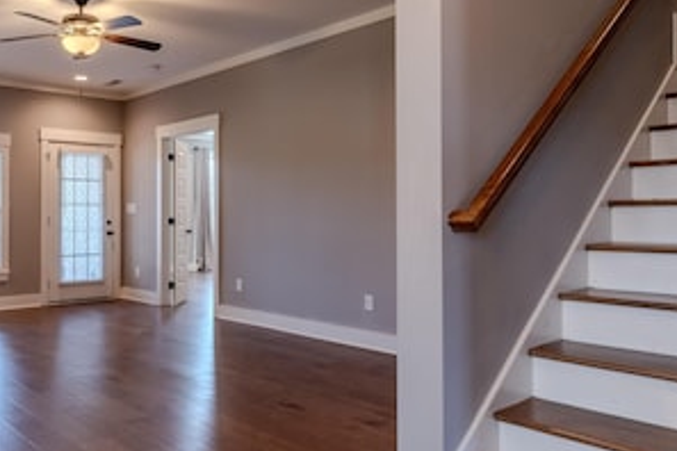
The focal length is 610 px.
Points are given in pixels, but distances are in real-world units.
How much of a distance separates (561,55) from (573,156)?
399mm

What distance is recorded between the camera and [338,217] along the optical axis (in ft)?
16.9

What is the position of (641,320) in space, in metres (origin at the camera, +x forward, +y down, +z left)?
(2.34, 0.33, -1.04)

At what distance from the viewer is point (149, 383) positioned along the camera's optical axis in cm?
367

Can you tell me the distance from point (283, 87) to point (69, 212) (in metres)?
3.25

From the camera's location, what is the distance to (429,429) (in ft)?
6.54

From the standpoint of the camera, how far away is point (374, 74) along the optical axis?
4.90 m

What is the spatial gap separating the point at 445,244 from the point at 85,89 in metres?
6.33

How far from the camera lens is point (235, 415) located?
315cm

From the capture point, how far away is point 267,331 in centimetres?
553

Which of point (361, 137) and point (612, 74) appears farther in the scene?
point (361, 137)

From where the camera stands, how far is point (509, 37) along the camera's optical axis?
228cm

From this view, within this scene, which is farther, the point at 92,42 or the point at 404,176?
the point at 92,42

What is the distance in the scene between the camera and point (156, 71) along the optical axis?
6.40 metres

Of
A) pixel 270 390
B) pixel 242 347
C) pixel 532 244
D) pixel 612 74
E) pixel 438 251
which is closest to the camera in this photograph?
pixel 438 251

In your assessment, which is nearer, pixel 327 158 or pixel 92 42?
pixel 92 42

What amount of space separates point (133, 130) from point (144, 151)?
41 cm

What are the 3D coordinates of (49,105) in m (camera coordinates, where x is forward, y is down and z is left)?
(6.81, -1.41, 3.43)

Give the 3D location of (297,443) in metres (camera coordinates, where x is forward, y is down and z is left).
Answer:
(2.80, 1.00, 0.21)

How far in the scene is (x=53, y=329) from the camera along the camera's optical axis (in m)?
5.38

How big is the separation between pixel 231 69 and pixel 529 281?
4.53 meters

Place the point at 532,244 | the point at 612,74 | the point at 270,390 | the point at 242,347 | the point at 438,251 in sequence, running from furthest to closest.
the point at 242,347
the point at 270,390
the point at 612,74
the point at 532,244
the point at 438,251

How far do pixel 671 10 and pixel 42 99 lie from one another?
612 centimetres
